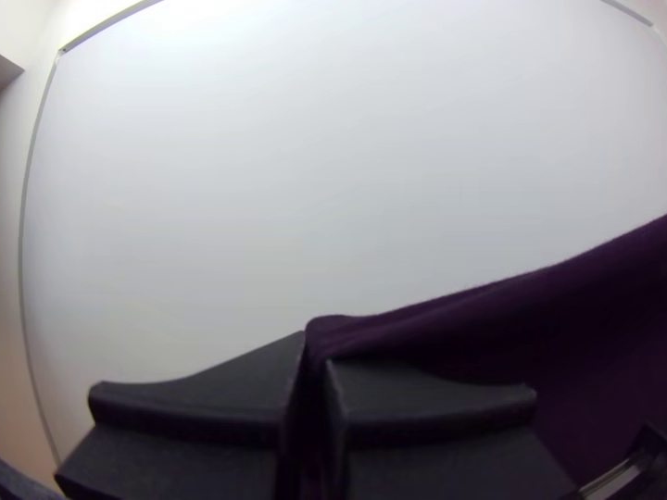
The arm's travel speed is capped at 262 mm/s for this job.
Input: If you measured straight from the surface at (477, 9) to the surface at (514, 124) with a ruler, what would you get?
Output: ~10.6 inches
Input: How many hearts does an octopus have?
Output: Three hearts
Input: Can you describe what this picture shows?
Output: A dark two-fingered gripper pinches a piece of dark purple fabric in front of a large, blank, whiteboard-like panel.
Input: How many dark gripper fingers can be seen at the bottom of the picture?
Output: There are two gripper fingers.
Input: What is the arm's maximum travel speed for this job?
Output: 262 mm/s
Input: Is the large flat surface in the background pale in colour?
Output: Yes, it is pale.
